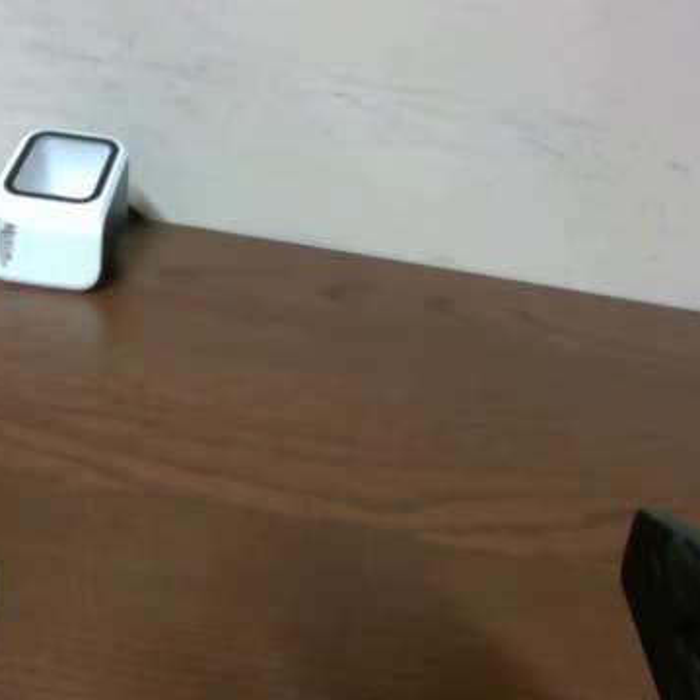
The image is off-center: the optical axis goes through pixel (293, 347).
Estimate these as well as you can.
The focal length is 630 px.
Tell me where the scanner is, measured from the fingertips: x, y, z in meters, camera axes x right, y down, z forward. -0.171, -0.133, 0.358
